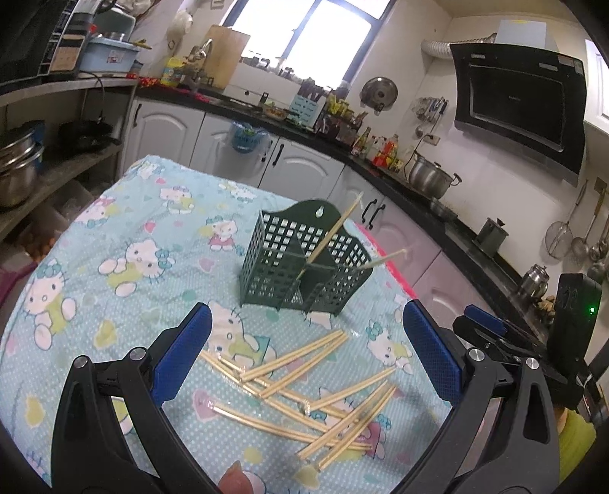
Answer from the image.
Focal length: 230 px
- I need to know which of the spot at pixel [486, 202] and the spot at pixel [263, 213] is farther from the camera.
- The spot at pixel [486, 202].
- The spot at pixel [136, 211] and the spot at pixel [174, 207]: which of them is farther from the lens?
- The spot at pixel [174, 207].
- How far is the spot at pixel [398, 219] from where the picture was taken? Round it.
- 0.84 m.
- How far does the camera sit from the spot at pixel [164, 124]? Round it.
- 0.92 m.
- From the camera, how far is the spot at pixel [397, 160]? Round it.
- 1.48 m.
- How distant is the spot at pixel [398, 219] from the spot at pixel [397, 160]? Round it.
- 0.85 m.
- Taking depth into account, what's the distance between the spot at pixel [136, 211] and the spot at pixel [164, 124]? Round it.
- 0.87 m.
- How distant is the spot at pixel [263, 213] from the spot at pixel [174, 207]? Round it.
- 0.24 m.
